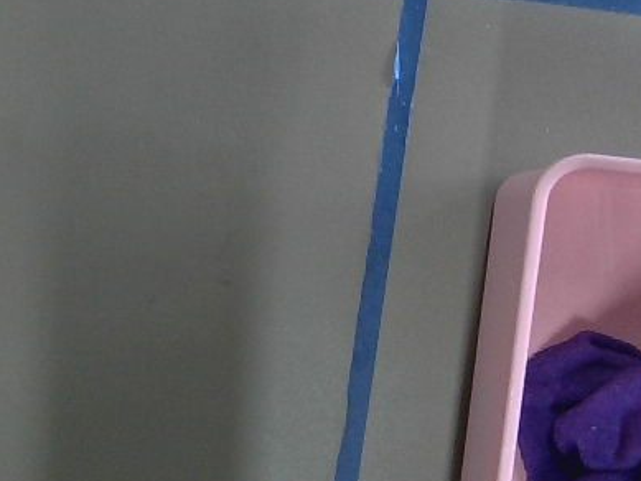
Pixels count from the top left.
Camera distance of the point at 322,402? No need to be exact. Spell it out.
Thirteen inches
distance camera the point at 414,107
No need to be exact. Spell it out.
Twelve inches
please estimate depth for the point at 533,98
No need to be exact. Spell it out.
Twelve inches
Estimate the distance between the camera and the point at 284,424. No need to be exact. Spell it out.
Thirteen inches
